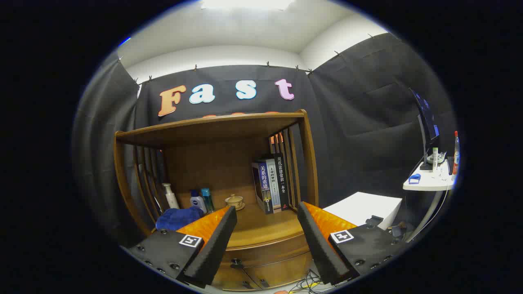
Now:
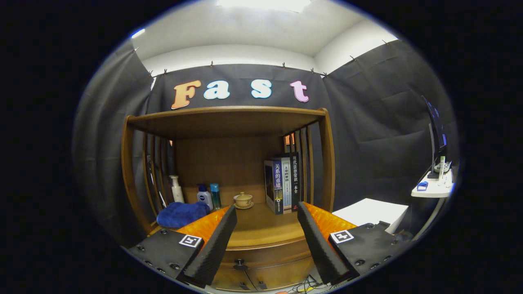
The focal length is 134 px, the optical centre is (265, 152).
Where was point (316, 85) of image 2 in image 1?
[302, 82]
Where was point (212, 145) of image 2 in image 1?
[200, 151]
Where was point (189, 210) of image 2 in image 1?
[184, 215]
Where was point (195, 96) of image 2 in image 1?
[181, 102]
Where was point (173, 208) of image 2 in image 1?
[169, 215]
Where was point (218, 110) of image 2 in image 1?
[202, 121]
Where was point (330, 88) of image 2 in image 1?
[316, 84]
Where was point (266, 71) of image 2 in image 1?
[250, 71]
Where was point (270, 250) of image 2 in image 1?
[262, 249]
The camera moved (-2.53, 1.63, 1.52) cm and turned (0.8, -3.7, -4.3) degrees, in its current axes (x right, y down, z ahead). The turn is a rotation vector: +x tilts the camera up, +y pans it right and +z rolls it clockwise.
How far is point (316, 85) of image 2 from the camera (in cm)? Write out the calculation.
In image 1: (302, 82)
Lens distortion: too large to triangulate
Depth ≈ 156.3 cm
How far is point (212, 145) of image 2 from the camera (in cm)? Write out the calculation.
In image 1: (200, 151)
Lens distortion: too large to triangulate
Depth ≈ 56.9 cm
